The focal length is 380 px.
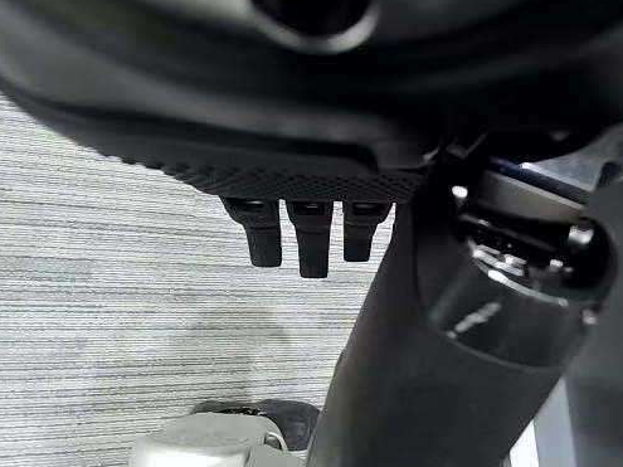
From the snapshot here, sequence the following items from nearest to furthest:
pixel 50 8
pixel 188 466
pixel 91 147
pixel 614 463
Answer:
pixel 50 8
pixel 91 147
pixel 188 466
pixel 614 463

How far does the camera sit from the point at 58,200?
0.608 meters

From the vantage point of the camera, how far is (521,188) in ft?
0.213

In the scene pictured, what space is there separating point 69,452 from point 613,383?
31.42 inches

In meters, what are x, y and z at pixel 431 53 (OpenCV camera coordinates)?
(0.016, -0.023, 0.051)

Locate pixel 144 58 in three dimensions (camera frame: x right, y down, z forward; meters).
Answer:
(-0.021, -0.022, 0.055)

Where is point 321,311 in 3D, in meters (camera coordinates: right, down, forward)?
(0.018, 0.132, 0.640)

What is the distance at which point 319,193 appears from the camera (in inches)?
3.40

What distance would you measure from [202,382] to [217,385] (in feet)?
0.073

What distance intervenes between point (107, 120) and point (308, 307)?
0.592m

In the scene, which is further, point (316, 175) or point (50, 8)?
point (316, 175)

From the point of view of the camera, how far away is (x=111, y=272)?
1.946ft

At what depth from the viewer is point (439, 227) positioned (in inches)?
2.64

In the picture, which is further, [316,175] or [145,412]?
[145,412]

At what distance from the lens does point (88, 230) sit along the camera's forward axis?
23.77 inches

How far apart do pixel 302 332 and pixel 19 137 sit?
50.0 centimetres

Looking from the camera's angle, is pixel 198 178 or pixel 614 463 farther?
pixel 614 463

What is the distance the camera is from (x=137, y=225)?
0.620m

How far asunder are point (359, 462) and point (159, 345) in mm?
556

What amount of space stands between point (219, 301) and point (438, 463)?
0.564m

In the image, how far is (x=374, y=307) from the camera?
81mm

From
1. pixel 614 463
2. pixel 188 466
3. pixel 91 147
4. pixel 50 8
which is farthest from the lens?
pixel 614 463

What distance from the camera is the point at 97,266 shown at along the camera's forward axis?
59.3 cm
